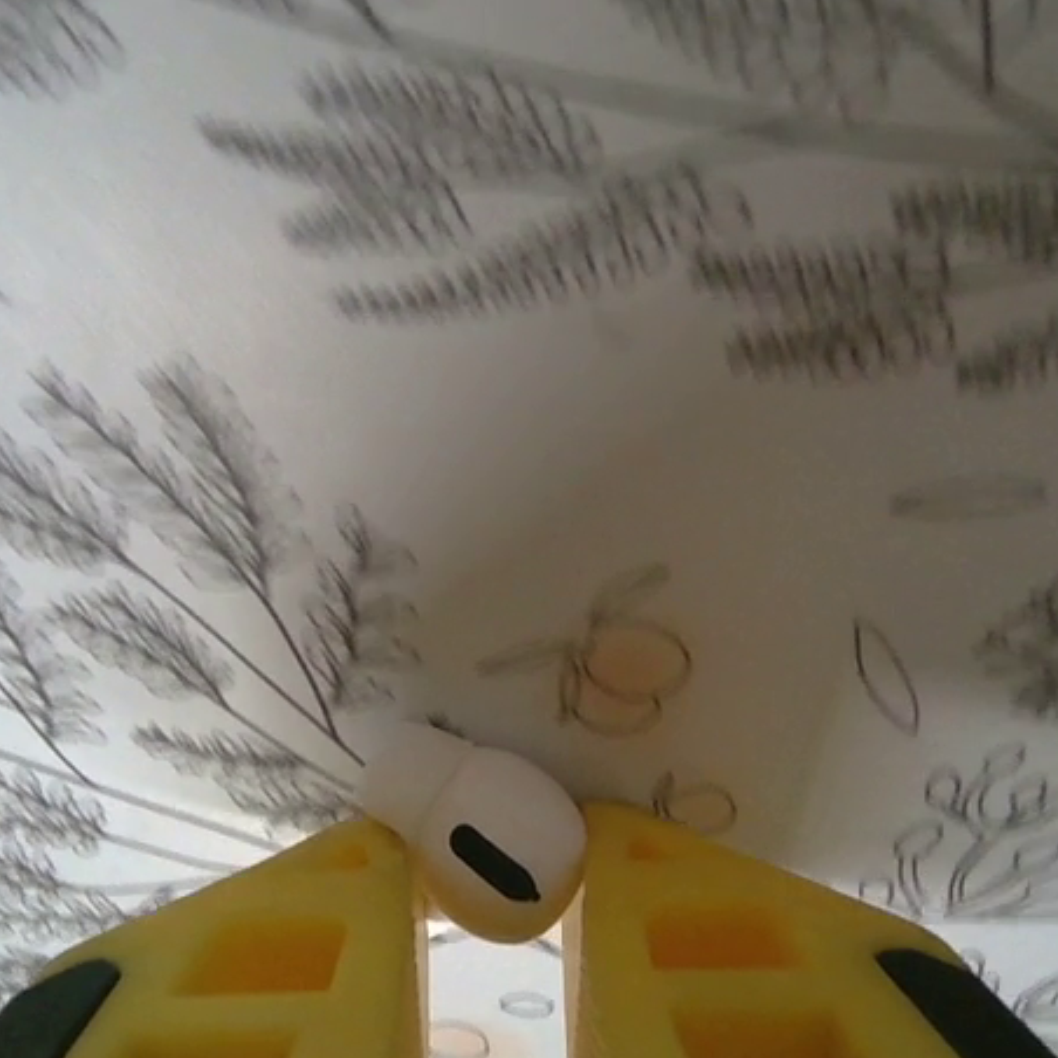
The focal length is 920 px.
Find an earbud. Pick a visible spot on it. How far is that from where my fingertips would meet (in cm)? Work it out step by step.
Where the fingertips would meet: at (493, 850), depth ≈ 9.3 cm
Earbud: at (492, 829), depth ≈ 8.1 cm
Ahead = object depth - fingertip depth = 8.1 - 9.3 = -1.2 cm
Right of the fingertips ≈ 0.0 cm
Down from the fingertips ≈ -0.7 cm
Distance = √(ahead² + right² + down²) = √((-1.2)² + 0.0² + (-0.7)²) = 1.4 cm
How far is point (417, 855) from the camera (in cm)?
8.2
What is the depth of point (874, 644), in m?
0.08
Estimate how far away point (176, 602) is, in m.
0.08
